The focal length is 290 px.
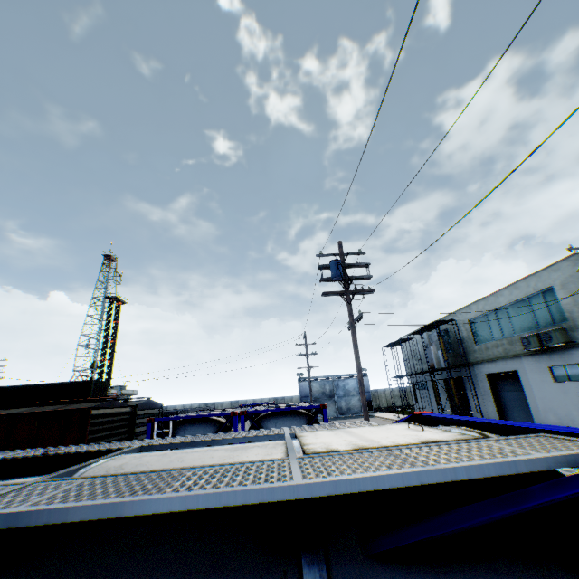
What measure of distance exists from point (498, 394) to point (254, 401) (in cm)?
3302

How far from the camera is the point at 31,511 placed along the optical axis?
1243 millimetres

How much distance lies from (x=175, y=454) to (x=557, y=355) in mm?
24417

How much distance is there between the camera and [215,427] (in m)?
9.75

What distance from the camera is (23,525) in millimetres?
1226

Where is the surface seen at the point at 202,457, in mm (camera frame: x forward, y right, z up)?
(2250, -679, -1304)

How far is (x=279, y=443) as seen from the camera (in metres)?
2.54

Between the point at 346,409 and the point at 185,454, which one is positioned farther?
the point at 346,409

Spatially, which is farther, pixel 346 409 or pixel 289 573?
pixel 346 409

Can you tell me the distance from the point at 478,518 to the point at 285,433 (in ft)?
6.69

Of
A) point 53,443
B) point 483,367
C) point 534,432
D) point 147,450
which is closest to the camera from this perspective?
point 534,432

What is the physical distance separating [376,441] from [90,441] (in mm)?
11779

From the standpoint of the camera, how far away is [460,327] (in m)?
27.8

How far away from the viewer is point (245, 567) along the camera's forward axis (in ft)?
4.51

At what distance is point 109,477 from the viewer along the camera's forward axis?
5.82ft

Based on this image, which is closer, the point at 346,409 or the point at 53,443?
the point at 53,443

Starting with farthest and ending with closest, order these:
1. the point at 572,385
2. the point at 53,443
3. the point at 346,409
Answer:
the point at 346,409
the point at 572,385
the point at 53,443

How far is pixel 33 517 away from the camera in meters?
1.24

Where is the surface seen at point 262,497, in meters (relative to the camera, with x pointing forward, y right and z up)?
(1.29, -0.12, -0.93)

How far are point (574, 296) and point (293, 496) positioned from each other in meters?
23.2

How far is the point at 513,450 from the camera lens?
1.63m

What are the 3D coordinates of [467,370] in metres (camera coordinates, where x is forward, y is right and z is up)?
(27.39, 16.82, -7.66)

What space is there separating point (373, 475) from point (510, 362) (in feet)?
89.0
